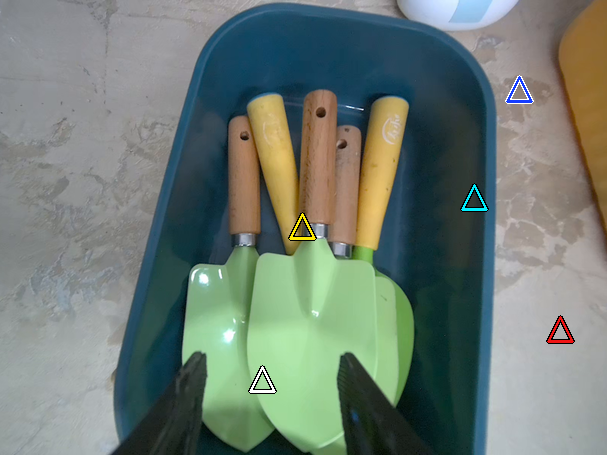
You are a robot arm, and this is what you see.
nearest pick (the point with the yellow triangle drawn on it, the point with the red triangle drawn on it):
The point with the yellow triangle drawn on it
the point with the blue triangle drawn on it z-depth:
221 mm
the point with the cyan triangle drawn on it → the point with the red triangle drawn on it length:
125 mm
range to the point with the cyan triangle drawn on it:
141 mm
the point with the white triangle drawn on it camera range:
141 mm
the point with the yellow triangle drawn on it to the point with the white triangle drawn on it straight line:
84 mm
